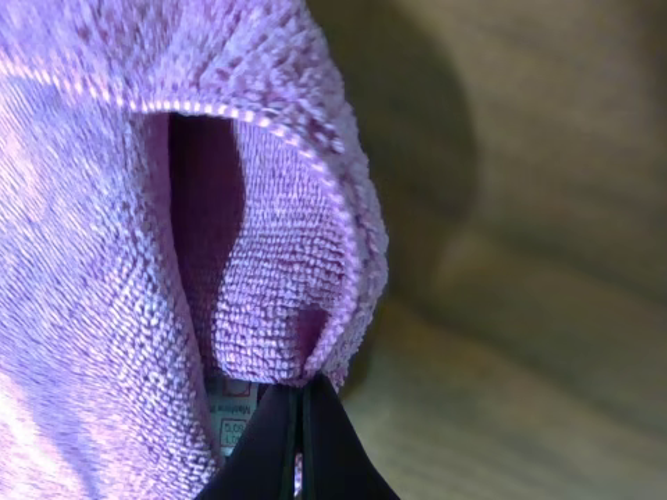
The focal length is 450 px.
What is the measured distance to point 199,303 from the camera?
0.107m

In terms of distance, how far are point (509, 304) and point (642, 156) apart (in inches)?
1.85

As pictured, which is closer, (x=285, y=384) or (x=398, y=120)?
(x=285, y=384)

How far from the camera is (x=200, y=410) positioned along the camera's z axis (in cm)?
10.8

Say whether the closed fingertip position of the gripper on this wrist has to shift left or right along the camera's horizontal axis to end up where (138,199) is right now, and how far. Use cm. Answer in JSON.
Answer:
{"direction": "left", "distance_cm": 3.8}

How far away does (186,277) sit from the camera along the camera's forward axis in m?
0.109

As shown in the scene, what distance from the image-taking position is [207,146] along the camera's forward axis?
0.354ft

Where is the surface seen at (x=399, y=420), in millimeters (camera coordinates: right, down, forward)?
(17, 46, 123)

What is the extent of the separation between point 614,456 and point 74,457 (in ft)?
0.477

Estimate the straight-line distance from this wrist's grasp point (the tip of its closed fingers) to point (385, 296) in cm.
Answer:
4.0

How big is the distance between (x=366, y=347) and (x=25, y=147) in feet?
0.339

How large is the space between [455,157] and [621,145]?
39 millimetres

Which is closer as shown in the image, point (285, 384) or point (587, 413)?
point (285, 384)

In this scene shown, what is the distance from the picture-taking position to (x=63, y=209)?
10.9cm

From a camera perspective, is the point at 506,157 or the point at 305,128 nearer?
the point at 305,128

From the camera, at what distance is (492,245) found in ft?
0.386

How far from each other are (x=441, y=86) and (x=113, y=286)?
0.096m

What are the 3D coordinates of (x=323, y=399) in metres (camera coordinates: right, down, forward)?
(-0.002, 0.027, 0.082)

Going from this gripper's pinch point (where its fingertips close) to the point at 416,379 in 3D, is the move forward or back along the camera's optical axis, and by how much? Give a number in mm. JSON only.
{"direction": "forward", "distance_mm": 27}

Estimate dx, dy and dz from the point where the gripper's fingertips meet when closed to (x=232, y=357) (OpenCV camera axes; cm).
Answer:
(-1.5, -1.0, 0.8)

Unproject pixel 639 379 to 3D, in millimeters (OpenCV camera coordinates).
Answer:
(76, 32, 118)

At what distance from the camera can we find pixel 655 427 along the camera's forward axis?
11.8 cm

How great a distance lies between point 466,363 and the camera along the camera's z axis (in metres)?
0.120

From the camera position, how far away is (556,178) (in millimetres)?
115
